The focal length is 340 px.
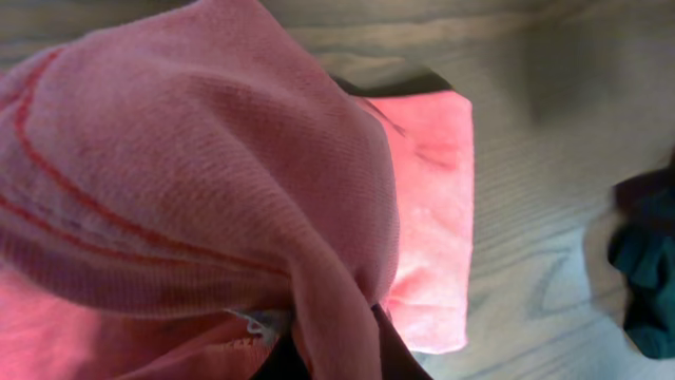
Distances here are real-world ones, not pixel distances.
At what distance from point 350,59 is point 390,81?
30mm

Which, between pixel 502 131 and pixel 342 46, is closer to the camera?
pixel 342 46

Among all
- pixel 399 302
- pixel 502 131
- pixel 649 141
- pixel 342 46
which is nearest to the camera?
pixel 342 46

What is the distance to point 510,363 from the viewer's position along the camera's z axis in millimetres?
278

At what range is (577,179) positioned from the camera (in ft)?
0.926

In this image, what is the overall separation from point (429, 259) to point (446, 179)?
0.056m

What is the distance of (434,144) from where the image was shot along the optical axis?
23.4 centimetres

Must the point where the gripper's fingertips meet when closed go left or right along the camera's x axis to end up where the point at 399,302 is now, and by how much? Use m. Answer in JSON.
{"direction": "right", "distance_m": 0.041}

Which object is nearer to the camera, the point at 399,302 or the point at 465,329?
the point at 399,302

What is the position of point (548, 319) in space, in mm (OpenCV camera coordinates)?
(176, 109, 287)

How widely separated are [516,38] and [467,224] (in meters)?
0.140

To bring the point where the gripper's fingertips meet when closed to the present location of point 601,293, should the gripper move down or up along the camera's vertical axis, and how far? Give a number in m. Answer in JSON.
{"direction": "down", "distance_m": 0.059}

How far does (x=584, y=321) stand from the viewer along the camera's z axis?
301 millimetres

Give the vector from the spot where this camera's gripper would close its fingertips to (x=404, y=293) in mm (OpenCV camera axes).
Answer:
(44, 36, 137)

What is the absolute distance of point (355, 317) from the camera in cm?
7.8

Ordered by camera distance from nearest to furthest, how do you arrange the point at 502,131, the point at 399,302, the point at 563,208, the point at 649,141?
the point at 399,302 < the point at 502,131 < the point at 563,208 < the point at 649,141

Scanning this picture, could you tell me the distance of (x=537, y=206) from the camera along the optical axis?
271 millimetres

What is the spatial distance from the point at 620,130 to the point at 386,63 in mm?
227

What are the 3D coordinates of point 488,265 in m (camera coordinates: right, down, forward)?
(0.114, 0.057, 0.262)

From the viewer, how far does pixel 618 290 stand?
12.24 inches

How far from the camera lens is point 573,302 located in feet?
0.966

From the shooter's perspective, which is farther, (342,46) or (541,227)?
(541,227)

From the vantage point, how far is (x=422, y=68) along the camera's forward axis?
0.745ft

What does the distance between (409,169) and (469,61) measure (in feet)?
0.289

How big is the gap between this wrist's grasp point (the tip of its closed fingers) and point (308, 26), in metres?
0.168

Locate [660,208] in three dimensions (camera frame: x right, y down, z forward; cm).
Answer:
(15.9, 0.9, 16.8)

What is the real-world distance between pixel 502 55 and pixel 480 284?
0.559 ft
